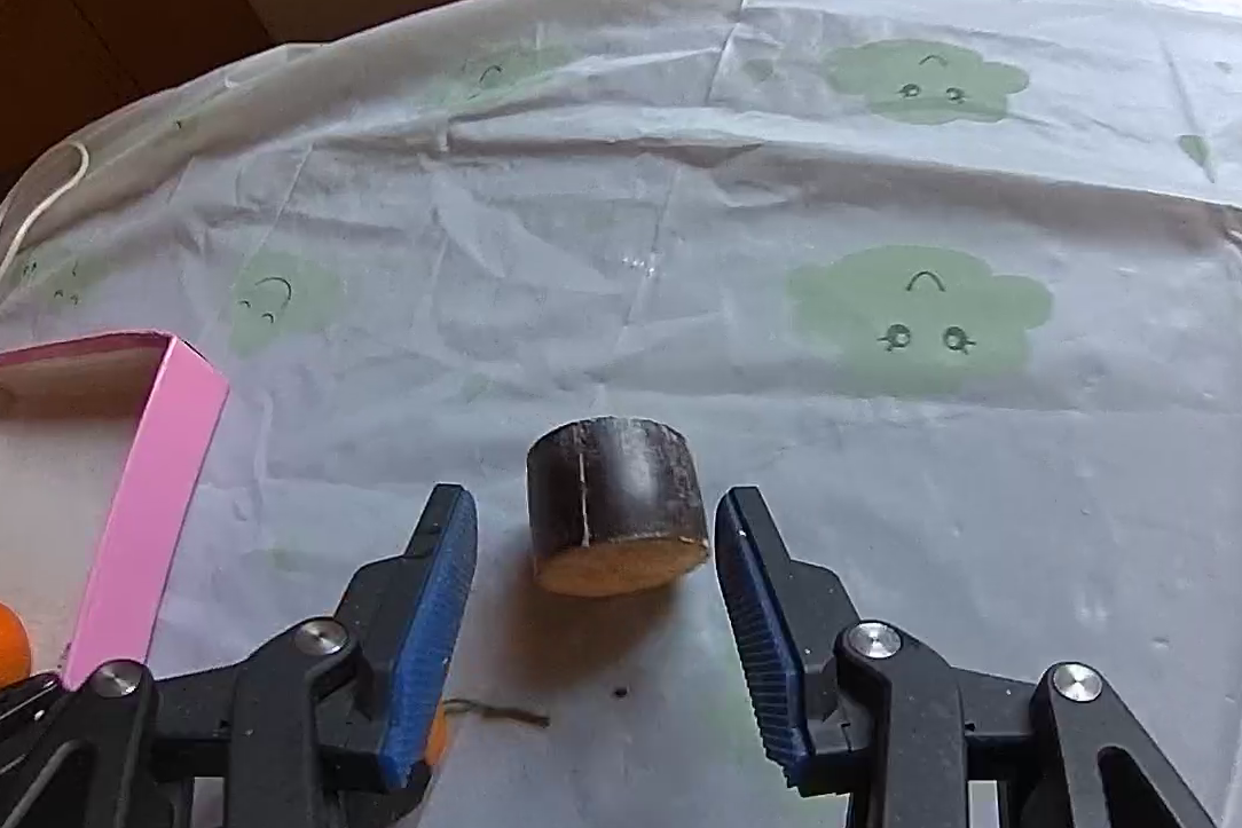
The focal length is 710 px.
Tell me if the dark cylindrical chunk is wider than 2.3 cm. Write 1 for yes and 0 for no.
1
Range to the dark cylindrical chunk?
Relative to the camera, the dark cylindrical chunk sits at a depth of 12.5 cm.
What's the distance from my viewpoint to the cloud-print tablecloth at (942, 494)?
Looking through the camera, the cloud-print tablecloth is about 13.4 cm away.
What's the straight distance from the dark cylindrical chunk at (613, 503) over to the cloud-print tablecloth?
The dark cylindrical chunk and the cloud-print tablecloth sit about 7.2 cm from each other.
